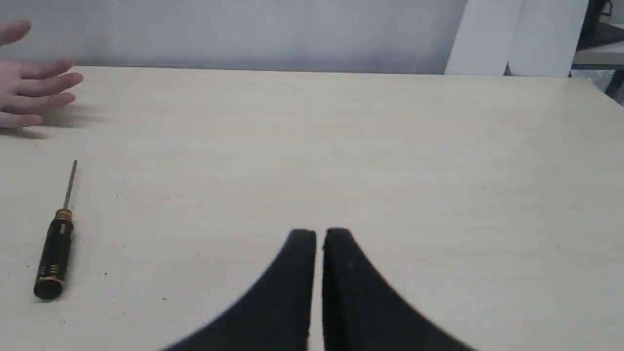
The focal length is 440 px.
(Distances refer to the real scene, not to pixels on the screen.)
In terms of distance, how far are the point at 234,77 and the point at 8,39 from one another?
27.2 cm

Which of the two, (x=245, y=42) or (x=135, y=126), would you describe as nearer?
(x=135, y=126)

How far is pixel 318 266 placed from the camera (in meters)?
0.110

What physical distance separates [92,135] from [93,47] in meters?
0.243

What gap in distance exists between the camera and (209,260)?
0.345 m

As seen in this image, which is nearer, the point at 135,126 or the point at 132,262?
the point at 132,262

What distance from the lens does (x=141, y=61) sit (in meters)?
0.679

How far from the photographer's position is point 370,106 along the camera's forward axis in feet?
1.941

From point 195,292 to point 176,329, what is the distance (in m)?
0.032

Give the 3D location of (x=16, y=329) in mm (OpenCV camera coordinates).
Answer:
(-193, 107, 283)

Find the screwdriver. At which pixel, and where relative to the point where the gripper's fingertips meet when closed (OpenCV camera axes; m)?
(54, 253), offset (-0.193, 0.039, 0.203)

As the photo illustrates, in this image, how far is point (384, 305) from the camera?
0.078 metres

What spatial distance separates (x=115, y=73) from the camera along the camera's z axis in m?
0.625

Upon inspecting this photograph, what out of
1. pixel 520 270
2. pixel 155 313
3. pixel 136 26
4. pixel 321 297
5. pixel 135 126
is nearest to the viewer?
pixel 321 297

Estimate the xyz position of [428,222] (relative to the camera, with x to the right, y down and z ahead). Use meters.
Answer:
(0.106, 0.053, 0.400)

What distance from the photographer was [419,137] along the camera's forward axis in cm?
52.9

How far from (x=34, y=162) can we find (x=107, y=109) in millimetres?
121

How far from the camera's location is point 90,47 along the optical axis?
65.9 centimetres
